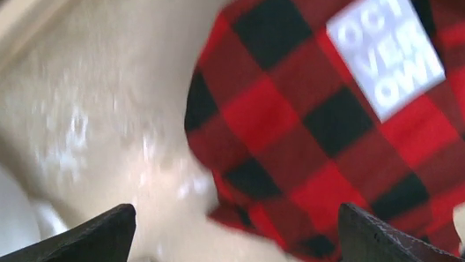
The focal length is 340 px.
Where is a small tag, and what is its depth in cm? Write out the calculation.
Pixel: (378, 35)
Opposite edges: (349, 71), (422, 27)
Apparent size = √((422 - 349)² + (71 - 27)²) = 85 px
Actual size ≈ 5.1 cm
Depth = focal length × actual size / apparent size = 340 × 5.1 / 85 = 20.4 cm
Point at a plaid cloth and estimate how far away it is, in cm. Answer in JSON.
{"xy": [291, 141], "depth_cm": 21.9}
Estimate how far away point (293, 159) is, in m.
0.22
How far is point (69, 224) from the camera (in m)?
0.30
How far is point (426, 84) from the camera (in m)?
0.22
